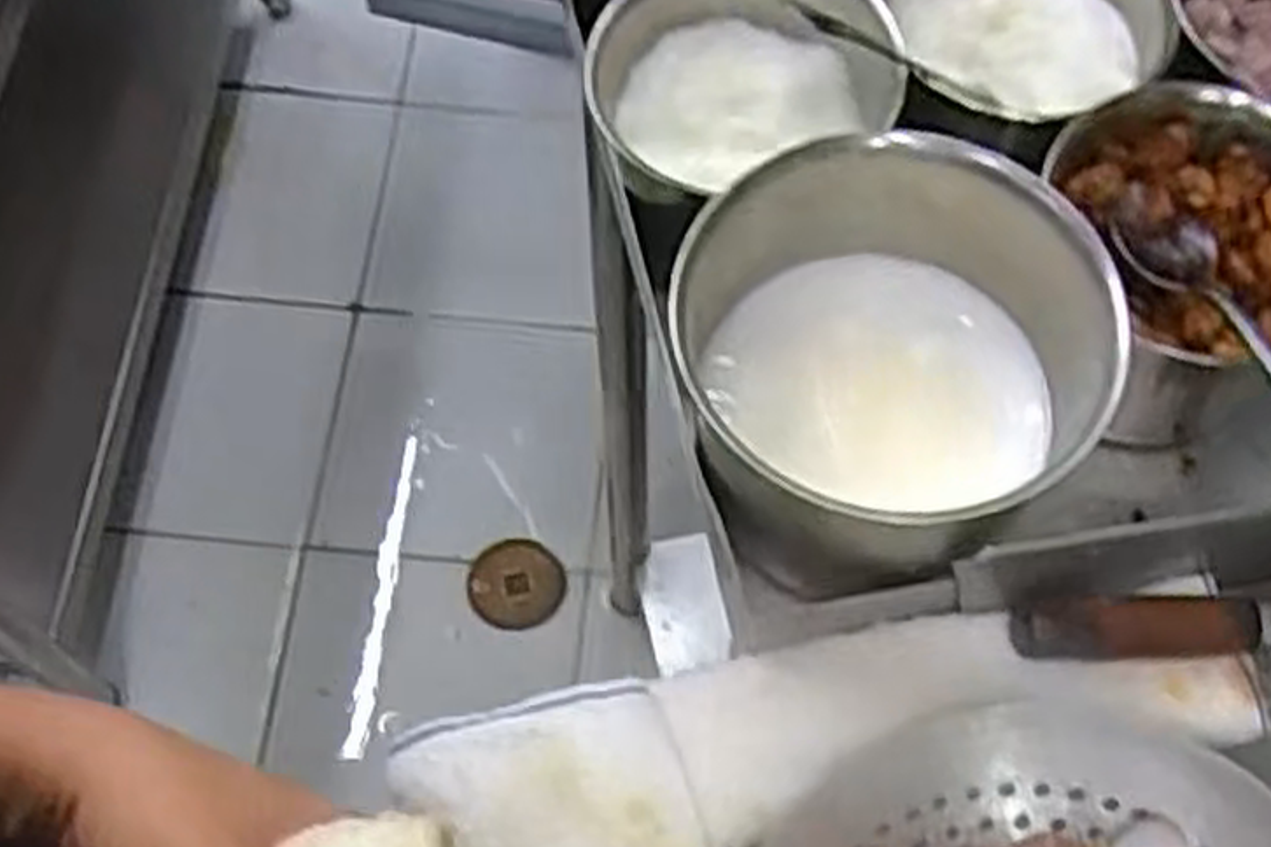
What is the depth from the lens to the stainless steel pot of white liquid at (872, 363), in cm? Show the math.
Opposite edges: (669, 345), (1132, 345)
Actual size parallel to the image plane: about 17.9 cm
Size in pixels = 1132 - 669 = 463 px
Focal length: about 1340 px
Depth = focal length * actual size / size in pixels = 1340 * 17.9 / 463 = 51.8 cm
